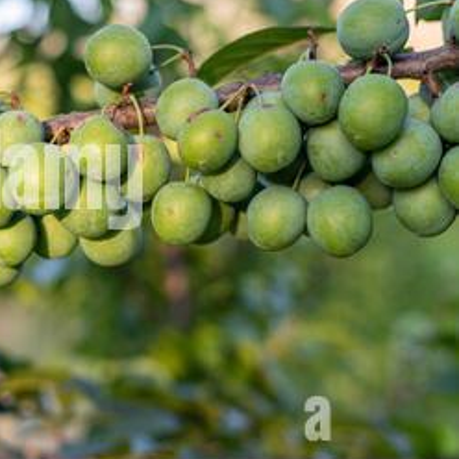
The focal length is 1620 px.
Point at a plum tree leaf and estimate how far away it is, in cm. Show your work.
Location: (254, 49)
Edge pixels: (198, 71), (334, 28)
Size in the image = √((334 − 198)² + (71 − 28)²) = 143 px
Physical size ≈ 5.1 cm
Depth = focal length × physical size / size in the image = 1620 × 5.1 / 143 = 57.8 cm
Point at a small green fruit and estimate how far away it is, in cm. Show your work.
Location: (372, 111)
Edge pixels: (361, 148), (384, 76)
Size in the image = √((384 − 361)² + (148 − 76)²) = 76 px
Physical size ≈ 2.4 cm
Depth = focal length × physical size / size in the image = 1620 × 2.4 / 76 = 51.2 cm
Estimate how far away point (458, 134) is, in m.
0.514
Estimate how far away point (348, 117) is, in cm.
51.0
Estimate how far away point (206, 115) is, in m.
0.521
